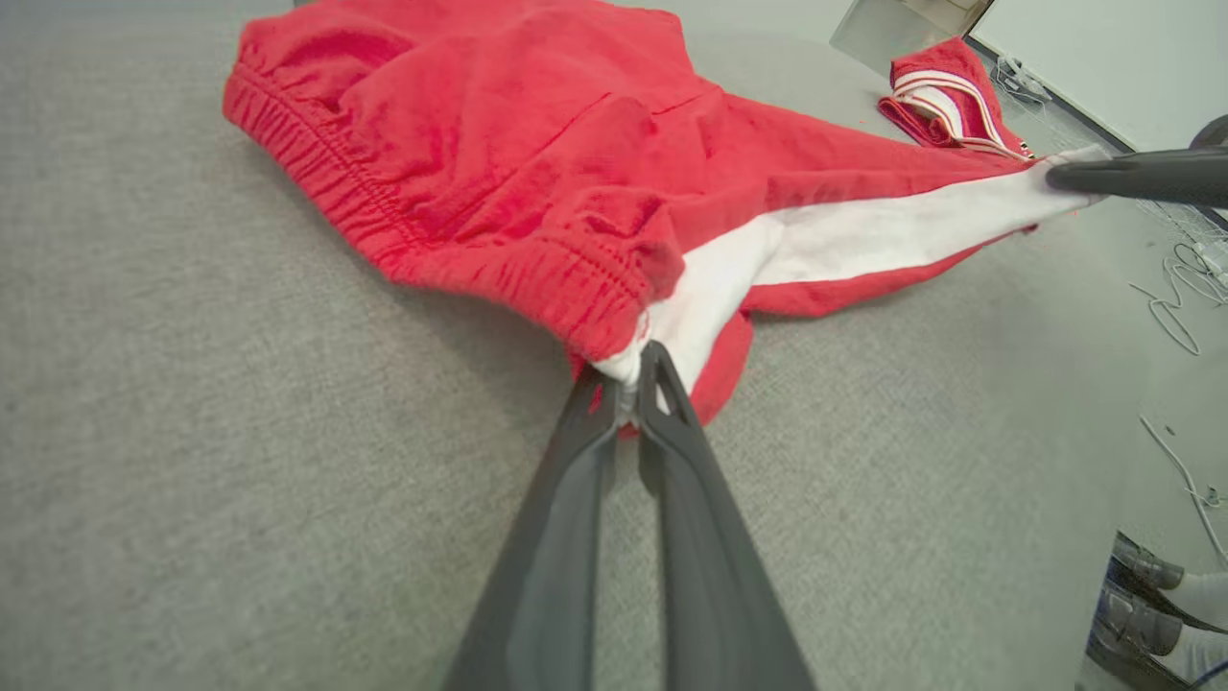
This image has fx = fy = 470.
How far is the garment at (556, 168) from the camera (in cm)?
18.2
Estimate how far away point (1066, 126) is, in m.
2.602
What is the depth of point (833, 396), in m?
0.178
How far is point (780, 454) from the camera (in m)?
0.156
